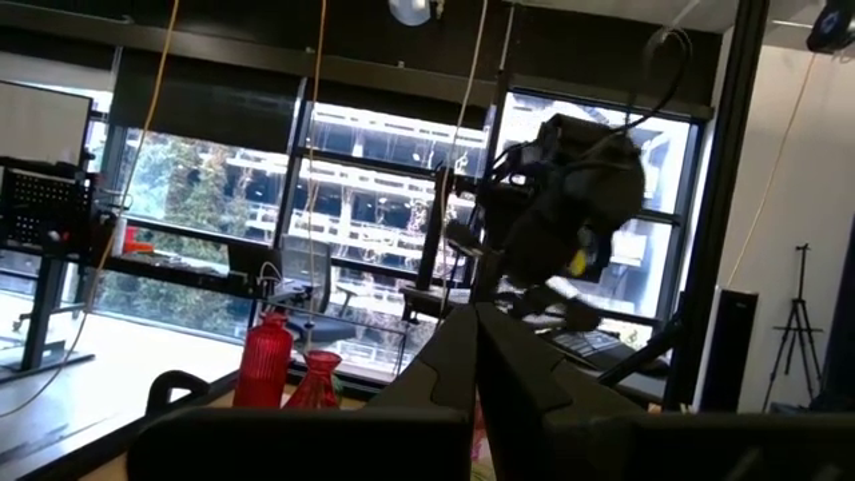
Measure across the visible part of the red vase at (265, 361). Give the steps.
Actual size: about 4.3 cm
Edges: (242, 357), (287, 365)
Size in pixels = sqrt((287 - 242)^2 + (365 - 357)^2) = 46 px
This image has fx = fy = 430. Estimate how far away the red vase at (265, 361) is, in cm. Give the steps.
Distance from the camera = focal length * actual size / size in pixels = 430 * 4.3 / 46 = 40.2 cm
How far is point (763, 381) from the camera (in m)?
3.094
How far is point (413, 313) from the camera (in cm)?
132.7
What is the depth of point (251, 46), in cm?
322.3
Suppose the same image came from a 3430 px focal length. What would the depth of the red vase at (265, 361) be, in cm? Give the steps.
Distance from the camera = focal length * actual size / size in pixels = 3430 * 4.3 / 46 = 320.6 cm
